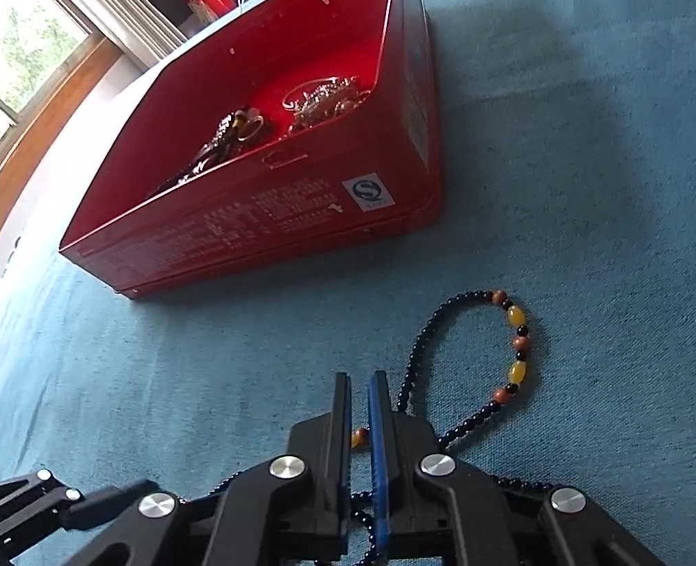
From the camera, how far is point (42, 381)?
32.0 centimetres
Looking at this photo, what's the depth of point (692, 397)?
9.9 centimetres
Would point (427, 451) be more than 19 centimetres from the camera in this shot? True or false?
False
Find out if point (206, 274) is farther than 20 centimetres from the camera
True or false?
True
does point (124, 22) sit further than 70 centimetres away from the lens
True or false?
True
Compute the depth of point (513, 433) in camera coordinates.
12.7 centimetres
What distance separates point (206, 274) from point (692, 397)?
24.5 centimetres
